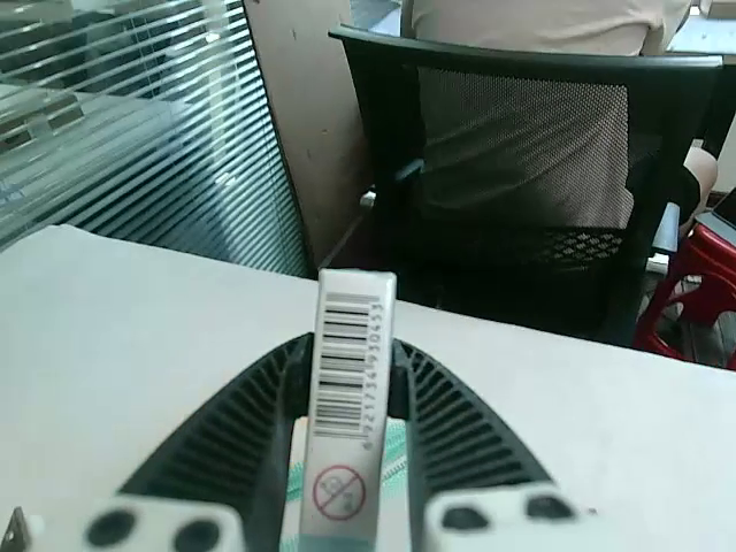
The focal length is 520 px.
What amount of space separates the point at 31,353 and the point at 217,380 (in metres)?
0.22

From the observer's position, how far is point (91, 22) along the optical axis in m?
0.88

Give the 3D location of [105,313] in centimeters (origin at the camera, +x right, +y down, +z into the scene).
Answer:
(-31.9, 4.3, 60.3)

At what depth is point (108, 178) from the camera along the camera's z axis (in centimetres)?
98.0

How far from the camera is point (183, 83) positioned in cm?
109.3

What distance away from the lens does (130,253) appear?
698 mm

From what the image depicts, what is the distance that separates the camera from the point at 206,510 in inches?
2.90

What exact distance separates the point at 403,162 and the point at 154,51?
544 mm

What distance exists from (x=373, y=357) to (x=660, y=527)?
389 mm

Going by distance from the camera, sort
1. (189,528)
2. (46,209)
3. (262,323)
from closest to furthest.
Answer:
(189,528) → (262,323) → (46,209)

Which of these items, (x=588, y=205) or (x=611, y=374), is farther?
(x=588, y=205)

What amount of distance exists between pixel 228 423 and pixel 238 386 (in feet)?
0.03

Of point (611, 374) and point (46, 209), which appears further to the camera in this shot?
point (46, 209)

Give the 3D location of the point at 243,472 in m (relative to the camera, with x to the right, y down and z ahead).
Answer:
(-0.023, 0.032, 0.086)

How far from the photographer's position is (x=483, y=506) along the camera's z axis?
0.08 m

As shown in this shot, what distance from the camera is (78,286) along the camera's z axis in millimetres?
645

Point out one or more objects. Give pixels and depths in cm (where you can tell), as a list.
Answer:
- pouch (401, 452)
- stick (346, 381): 12.0 cm

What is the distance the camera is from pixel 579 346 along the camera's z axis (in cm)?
54.6
